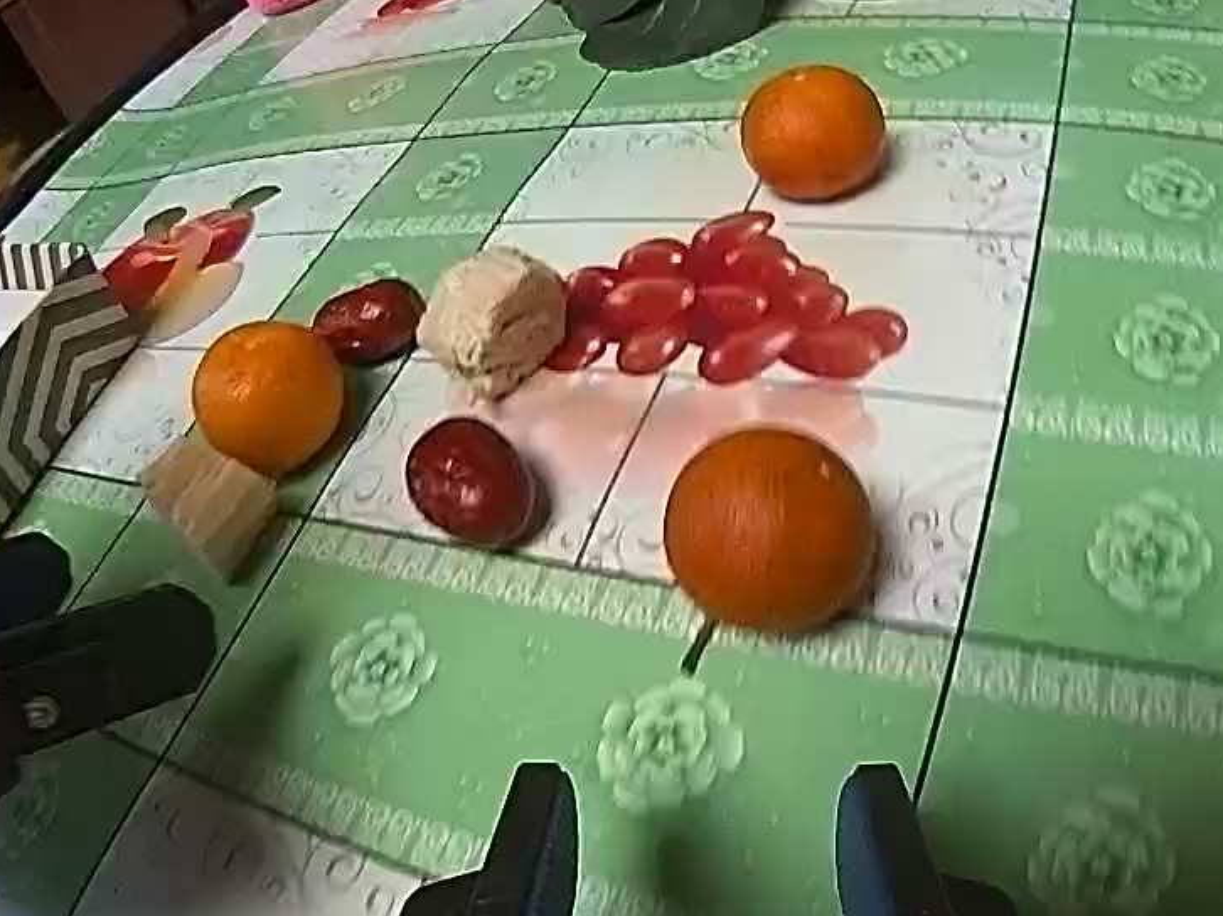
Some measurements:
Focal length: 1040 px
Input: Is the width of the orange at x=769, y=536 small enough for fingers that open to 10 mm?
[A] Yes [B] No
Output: B
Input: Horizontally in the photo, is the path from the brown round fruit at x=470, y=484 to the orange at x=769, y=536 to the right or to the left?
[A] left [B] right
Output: B
